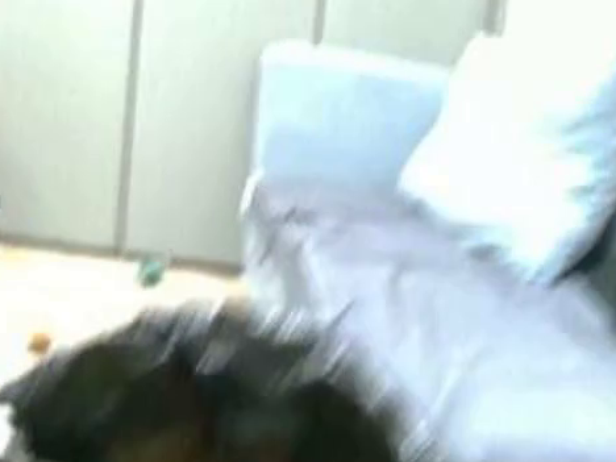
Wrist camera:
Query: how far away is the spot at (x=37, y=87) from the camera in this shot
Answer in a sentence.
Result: The depth is 159cm.
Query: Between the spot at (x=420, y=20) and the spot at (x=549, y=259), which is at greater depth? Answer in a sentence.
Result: The spot at (x=420, y=20) sits farther back.
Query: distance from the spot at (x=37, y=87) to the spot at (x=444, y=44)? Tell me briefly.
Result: ~107cm
